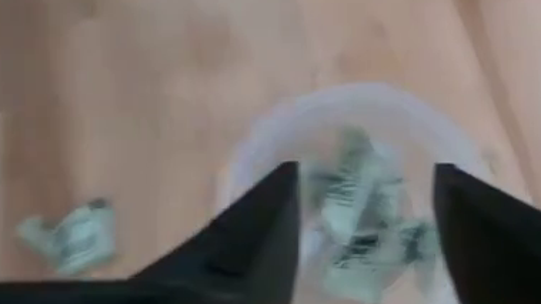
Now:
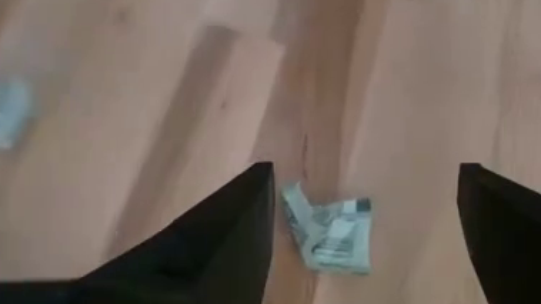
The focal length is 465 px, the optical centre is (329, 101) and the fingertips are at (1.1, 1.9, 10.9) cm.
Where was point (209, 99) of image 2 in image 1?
out of view
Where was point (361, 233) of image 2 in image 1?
[100, 227]
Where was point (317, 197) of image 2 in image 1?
[58, 219]
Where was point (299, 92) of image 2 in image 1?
[21, 141]
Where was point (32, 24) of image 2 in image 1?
out of view
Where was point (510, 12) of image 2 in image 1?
out of view
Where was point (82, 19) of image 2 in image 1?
out of view
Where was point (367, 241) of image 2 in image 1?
[109, 231]
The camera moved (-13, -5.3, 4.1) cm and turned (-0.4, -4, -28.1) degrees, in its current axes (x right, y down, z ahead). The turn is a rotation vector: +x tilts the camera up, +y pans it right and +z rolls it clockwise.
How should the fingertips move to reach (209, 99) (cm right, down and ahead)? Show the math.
Match in image 1: out of view, so can't triangulate
Estimated depth ≈ 21.9 cm
Right of the camera = (x - centre x) * depth / focal length = (209 - 329) * 21.9 / 465 = -5.7 cm
Down from the camera = (y - centre y) * depth / focal length = (99 - 101) * 21.9 / 465 = -0.1 cm
From the fingertips = (right, down, depth) - fingertips = (-5.7, -0.1, 21.9) - (1.1, 1.9, 10.9) = (-6.8, -2.0, 11.0) cm
Would closing now pinch that exact spot? no
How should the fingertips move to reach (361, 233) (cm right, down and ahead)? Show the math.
Match in image 1: (100, 227)
Lens distortion: small
With the camera's turn undone = (100, 227) rotated by (0.4, 4, 28.1) degrees = (108, 109)
Shift in x = 108 - 361 = -253 px
Pixels from centre = 108 - 329 = -221 px
Depth = (focal length * move right - pixels from centre * move ahead) / shift = (465 * (-13) - (-221) * 4.1) / (-253) = (-6045 - (-906.1)) / (-253) = -5138.9 / (-253) = 20.3 cm
Right of the camera = (x - centre x) * depth / focal length = (361 - 329) * 20.3 / 465 = 1.4 cm
Down from the camera = (y - centre y) * depth / focal length = (233 - 101) * 20.3 / 465 = 5.8 cm
From the fingertips = (right, down, depth) - fingertips = (1.4, 5.8, 20.3) - (1.1, 1.9, 10.9) = (0.3, 3.9, 9.4) cm
Would closing now pinch that exact spot? no
